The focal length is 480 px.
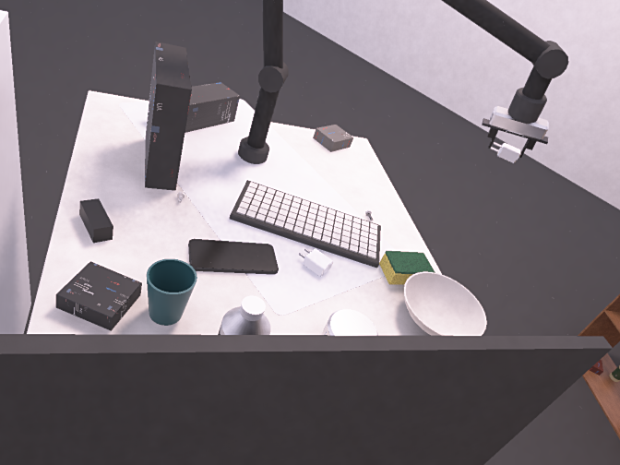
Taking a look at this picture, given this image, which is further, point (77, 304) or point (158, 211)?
point (158, 211)

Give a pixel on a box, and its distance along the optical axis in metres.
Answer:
(166, 116), 0.835 metres

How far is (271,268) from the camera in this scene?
84.4cm

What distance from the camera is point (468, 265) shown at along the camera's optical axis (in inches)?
95.35

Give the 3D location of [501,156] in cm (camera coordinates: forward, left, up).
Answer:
(101.4, -40.4, 16.1)

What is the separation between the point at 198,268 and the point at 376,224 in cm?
41.0

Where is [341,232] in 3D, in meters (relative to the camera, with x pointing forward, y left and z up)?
(0.974, -0.064, -0.001)

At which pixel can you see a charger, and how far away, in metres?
[507,152], 1.003 metres

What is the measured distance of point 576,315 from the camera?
7.786 feet

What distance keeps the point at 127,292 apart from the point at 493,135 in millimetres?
758

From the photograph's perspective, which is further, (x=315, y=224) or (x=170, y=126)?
(x=315, y=224)

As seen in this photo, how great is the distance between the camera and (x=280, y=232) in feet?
3.033

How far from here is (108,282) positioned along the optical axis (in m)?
0.696

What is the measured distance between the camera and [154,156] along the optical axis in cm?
88.1

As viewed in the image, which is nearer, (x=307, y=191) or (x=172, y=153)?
(x=172, y=153)

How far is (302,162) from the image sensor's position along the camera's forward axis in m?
1.164

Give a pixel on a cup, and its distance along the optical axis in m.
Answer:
(169, 281), 0.715 m

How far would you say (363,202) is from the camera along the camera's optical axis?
3.650 ft

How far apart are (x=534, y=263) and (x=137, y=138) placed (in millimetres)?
2283

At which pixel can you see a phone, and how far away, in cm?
[232,256], 83.8 cm

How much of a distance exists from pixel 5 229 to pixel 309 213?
2.363ft
